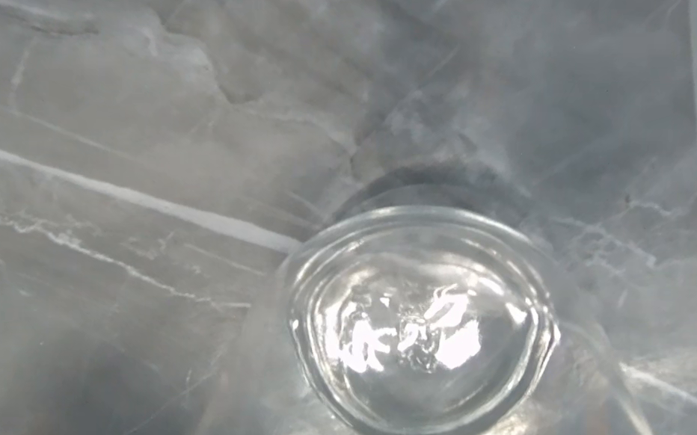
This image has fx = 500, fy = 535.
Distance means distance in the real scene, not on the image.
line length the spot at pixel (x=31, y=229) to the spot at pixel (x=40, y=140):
22 mm.
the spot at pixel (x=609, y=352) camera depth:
128 mm.
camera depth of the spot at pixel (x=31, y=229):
140 mm.
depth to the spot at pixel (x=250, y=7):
117 mm.
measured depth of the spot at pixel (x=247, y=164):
127 mm.
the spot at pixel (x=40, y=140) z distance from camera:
133 mm.
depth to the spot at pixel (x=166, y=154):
129 mm.
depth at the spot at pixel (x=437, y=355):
128 mm.
